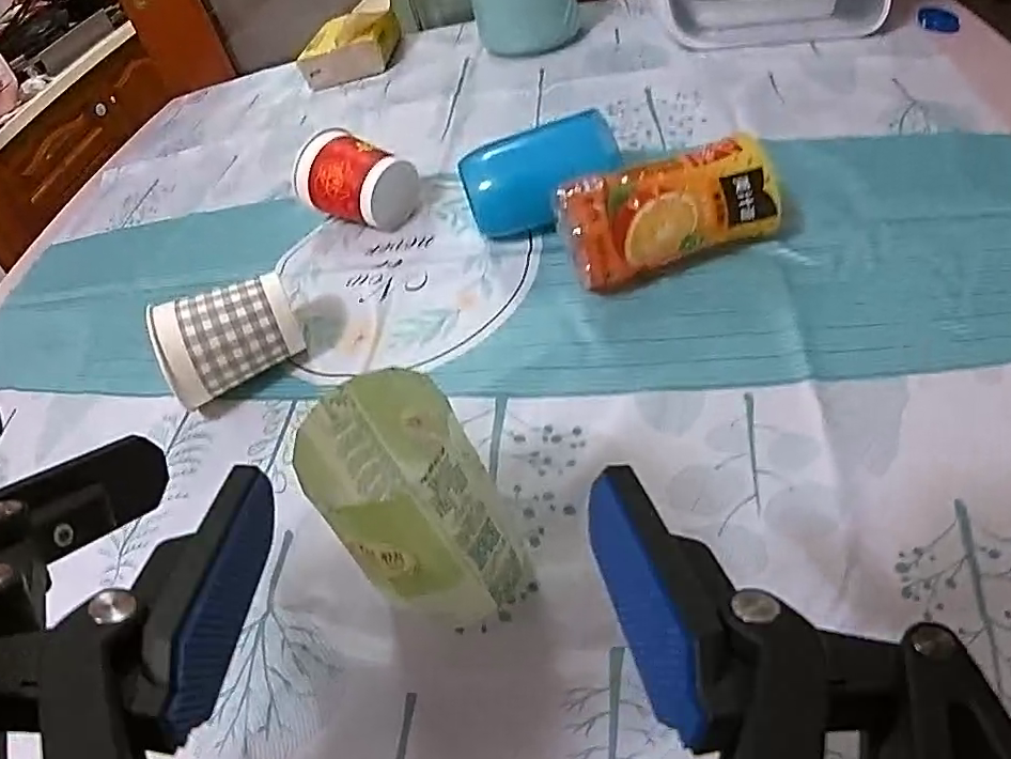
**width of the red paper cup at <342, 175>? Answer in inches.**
2.3 in

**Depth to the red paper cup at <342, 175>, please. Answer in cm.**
46.4 cm

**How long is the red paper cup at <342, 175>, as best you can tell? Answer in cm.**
9.8 cm

